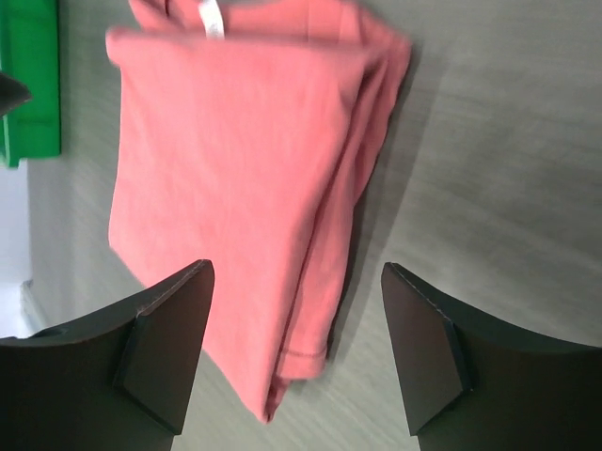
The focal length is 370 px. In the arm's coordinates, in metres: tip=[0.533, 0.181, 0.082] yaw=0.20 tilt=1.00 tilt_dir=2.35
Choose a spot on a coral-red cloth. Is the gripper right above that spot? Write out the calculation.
Coral-red cloth: pixel (254, 129)
Where the gripper would land: (372, 251)
Offset right in the picture ~ -0.057 m
Offset up in the picture ~ 0.066 m
Picture right, in the arm's axes = (cos(yaw), sin(yaw)) = (cos(0.20), sin(0.20)) = (0.980, 0.199)
Picture up, in the arm's axes = (-sin(yaw), cos(yaw)) = (-0.199, 0.980)
Move = offset right * picture right + offset up * picture up = -0.057 * (0.980, 0.199) + 0.066 * (-0.199, 0.980) = (-0.069, 0.053) m
New position = tip + move = (0.533, 0.181) + (-0.069, 0.053) = (0.464, 0.234) m
Length of the move = sqrt((-0.069)**2 + 0.053**2) = 0.087 m
Lined up (within 0.02 m)? 0.087 >= 0.02, so no
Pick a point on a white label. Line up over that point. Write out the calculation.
White label: pixel (208, 16)
Where the gripper would land: (372, 251)
Offset right in the picture ~ -0.115 m
Offset up in the picture ~ 0.147 m
Picture right, in the arm's axes = (cos(yaw), sin(yaw)) = (cos(0.20), sin(0.20)) = (0.980, 0.199)
Picture up, in the arm's axes = (-sin(yaw), cos(yaw)) = (-0.199, 0.980)
Move = offset right * picture right + offset up * picture up = -0.115 * (0.980, 0.199) + 0.147 * (-0.199, 0.980) = (-0.142, 0.121) m
New position = tip + move = (0.533, 0.181) + (-0.142, 0.121) = (0.391, 0.302) m
Length of the move = sqrt((-0.142)**2 + 0.121**2) = 0.187 m
Lined up already (within 0.02 m)? 0.187 >= 0.02, so no
